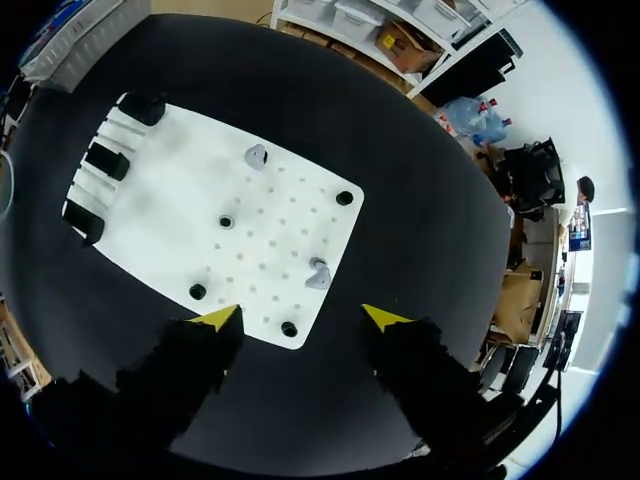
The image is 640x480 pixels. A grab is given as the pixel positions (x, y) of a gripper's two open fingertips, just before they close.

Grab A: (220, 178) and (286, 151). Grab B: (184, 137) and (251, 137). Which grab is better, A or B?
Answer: A

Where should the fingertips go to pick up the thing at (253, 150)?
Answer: [[233, 166], [276, 168]]

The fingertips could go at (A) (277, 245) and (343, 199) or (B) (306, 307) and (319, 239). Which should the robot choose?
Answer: B

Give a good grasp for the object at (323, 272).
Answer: [[298, 259], [324, 292]]

